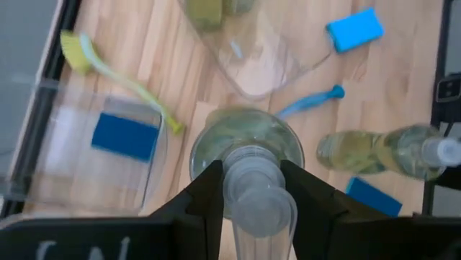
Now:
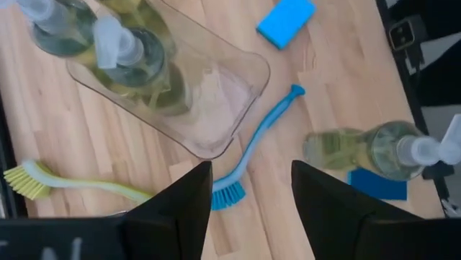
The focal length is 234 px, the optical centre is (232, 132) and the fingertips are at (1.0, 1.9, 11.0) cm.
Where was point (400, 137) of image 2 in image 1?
[425, 138]
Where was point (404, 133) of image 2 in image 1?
[430, 134]
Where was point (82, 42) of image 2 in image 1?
out of view
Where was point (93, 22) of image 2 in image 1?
out of view
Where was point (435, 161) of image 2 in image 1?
[458, 162]
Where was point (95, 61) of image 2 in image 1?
out of view
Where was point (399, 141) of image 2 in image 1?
[425, 142]
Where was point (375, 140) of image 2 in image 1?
[403, 137]
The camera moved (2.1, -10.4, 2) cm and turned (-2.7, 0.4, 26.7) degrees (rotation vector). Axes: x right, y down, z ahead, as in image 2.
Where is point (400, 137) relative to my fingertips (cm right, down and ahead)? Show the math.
Same point in image 1: (425, 138)
Lens distortion: small
Corrected for the turn = (425, 138) rotated by (2.7, -0.4, -26.7) degrees = (404, 40)
Disparity in y = 40 - 137 = -97 px
Pixels from centre = 40 - 132 = -92 px
Depth = (focal length * move down - pixels from centre * move ahead) / disparity = (234 * (-10.4) - (-92) * 2) / (-97) = (-2433.6 - (-184)) / (-97) = -2249.6 / (-97) = 23.2 cm
Right of the camera ~ 16.9 cm
Down from the camera ~ 0.5 cm
Offset = (right, down, depth) - fingertips = (16.9, 0.5, 23.2) - (1.0, 1.9, 11.0) = (15.9, -1.4, 12.2) cm
Would closing now pinch that exact spot? no
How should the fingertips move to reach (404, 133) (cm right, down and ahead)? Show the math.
Same point in image 1: (430, 134)
Lens distortion: small
Corrected for the turn = (430, 134) rotated by (2.7, -0.4, -26.7) degrees = (406, 34)
Disparity in y = 34 - 133 = -99 px
Pixels from centre = 34 - 132 = -98 px
Depth = (focal length * move down - pixels from centre * move ahead) / disparity = (234 * (-10.4) - (-98) * 2) / (-99) = (-2433.6 - (-196)) / (-99) = -2237.6 / (-99) = 22.6 cm
Right of the camera ~ 16.9 cm
Down from the camera ~ 0.1 cm
Offset = (right, down, depth) - fingertips = (16.9, 0.1, 22.6) - (1.0, 1.9, 11.0) = (15.9, -1.8, 11.6) cm
Would closing now pinch that exact spot? no
